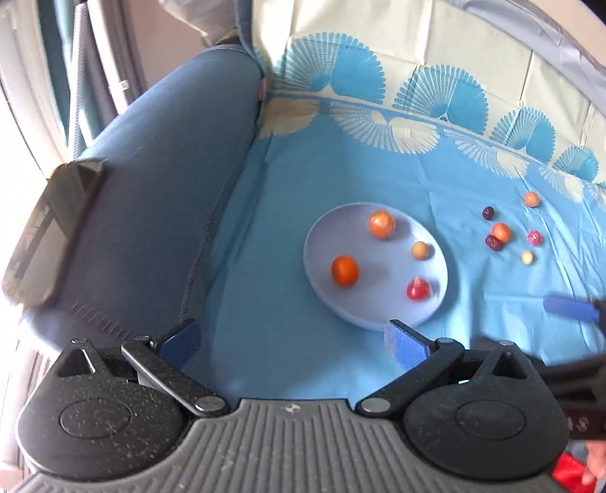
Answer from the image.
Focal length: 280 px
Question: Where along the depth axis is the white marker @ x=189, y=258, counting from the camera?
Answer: can't see any white marker

Question: What depth would a depth sensor at the camera report for the plain orange @ x=345, y=270?
Answer: 31.9 centimetres

